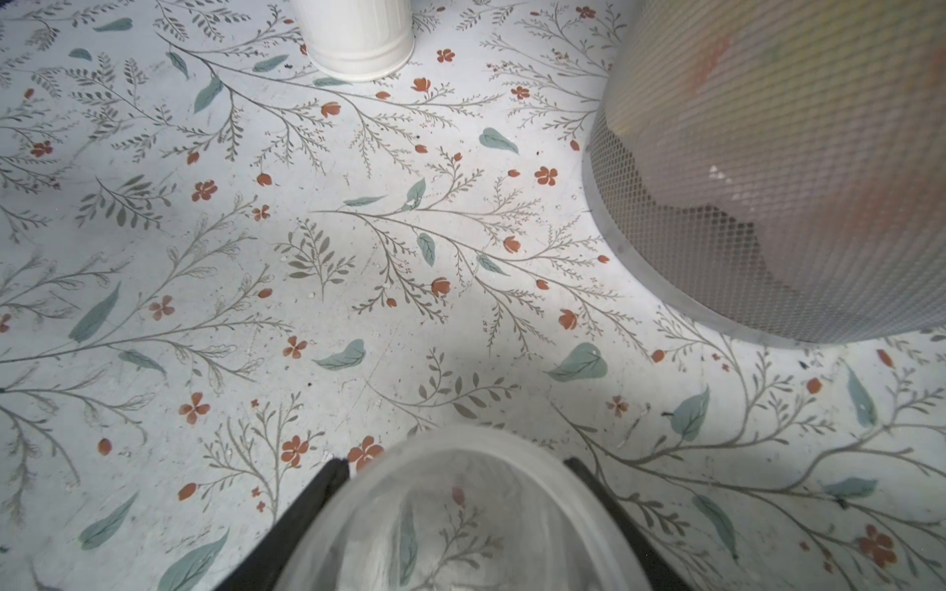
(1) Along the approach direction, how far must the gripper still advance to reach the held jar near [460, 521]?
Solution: ~29 millimeters
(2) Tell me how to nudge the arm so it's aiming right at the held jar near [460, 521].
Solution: right 0 millimeters and down 68 millimeters
